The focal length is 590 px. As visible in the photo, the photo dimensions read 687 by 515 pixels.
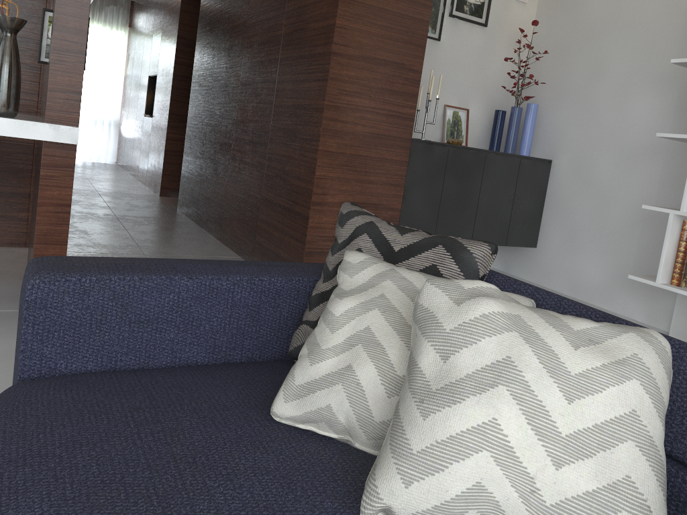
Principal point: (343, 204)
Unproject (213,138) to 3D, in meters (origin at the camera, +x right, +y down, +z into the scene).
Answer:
(-1.02, -0.52, 4.65)

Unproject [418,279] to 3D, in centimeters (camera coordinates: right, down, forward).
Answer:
(15, 15, 117)

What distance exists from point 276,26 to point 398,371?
118 inches

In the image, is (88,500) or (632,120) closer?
(88,500)

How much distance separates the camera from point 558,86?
3.86m

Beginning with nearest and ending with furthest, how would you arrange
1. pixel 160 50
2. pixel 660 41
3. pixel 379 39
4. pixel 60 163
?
pixel 60 163 → pixel 379 39 → pixel 660 41 → pixel 160 50

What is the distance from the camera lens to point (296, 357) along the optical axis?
1.38 metres

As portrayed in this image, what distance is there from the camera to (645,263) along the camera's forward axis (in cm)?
324

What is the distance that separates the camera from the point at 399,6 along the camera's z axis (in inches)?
121

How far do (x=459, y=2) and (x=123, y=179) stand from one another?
5.03m

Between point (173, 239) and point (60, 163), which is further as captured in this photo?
point (173, 239)

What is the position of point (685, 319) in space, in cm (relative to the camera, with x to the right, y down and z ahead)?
(173, 58, 299)

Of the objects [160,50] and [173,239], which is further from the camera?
[160,50]

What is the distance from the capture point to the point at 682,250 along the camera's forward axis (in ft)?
9.26

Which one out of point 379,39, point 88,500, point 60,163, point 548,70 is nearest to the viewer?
point 88,500

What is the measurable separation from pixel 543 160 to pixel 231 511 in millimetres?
3404

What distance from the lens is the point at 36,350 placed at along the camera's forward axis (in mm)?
1185

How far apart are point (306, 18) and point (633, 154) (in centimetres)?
199

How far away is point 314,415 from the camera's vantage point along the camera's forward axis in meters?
1.02

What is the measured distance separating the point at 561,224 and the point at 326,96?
1798 millimetres

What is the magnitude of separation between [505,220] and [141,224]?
2.69 metres

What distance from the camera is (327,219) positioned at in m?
3.08

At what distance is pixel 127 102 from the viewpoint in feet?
28.4
